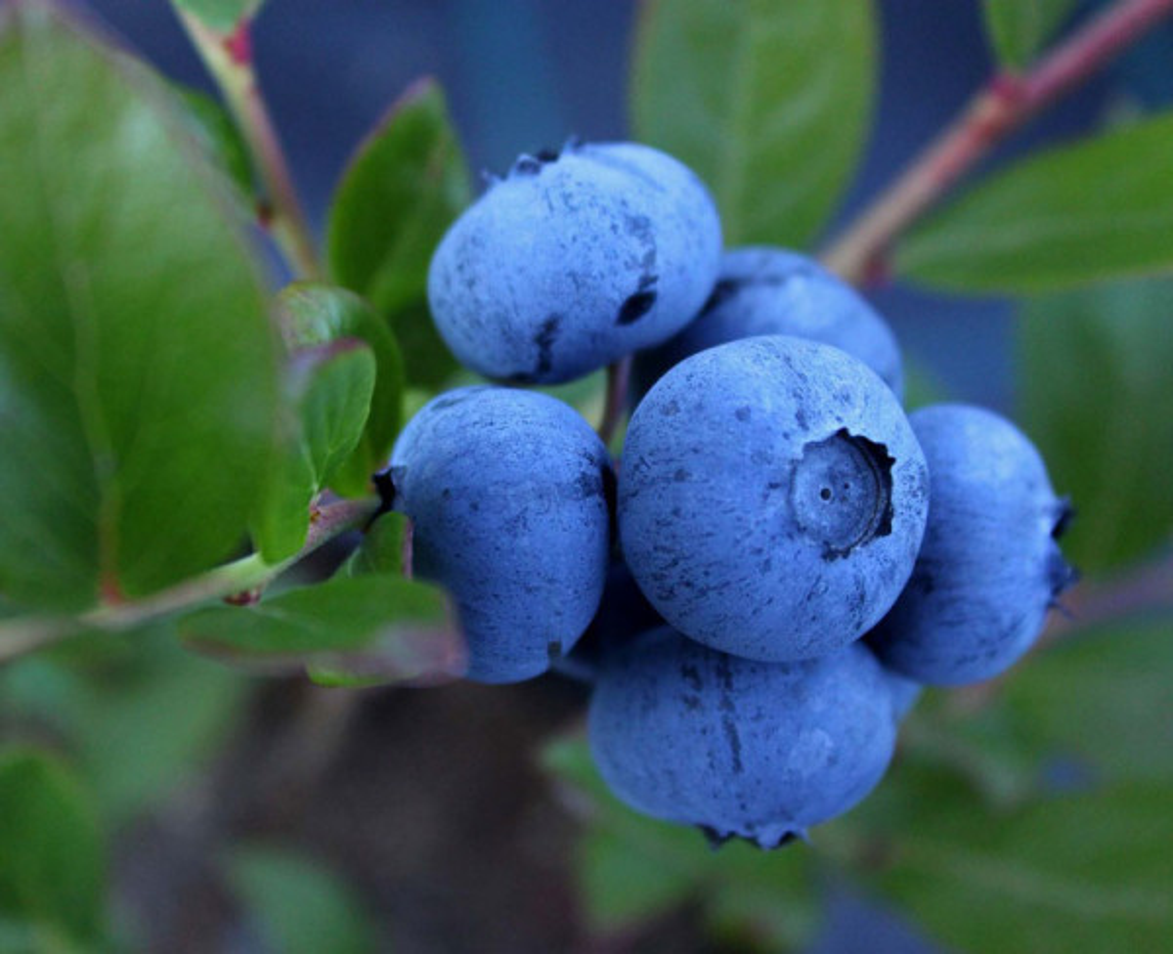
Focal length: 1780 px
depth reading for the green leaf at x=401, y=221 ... 0.10 meters
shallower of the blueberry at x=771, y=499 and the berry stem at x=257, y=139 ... the blueberry
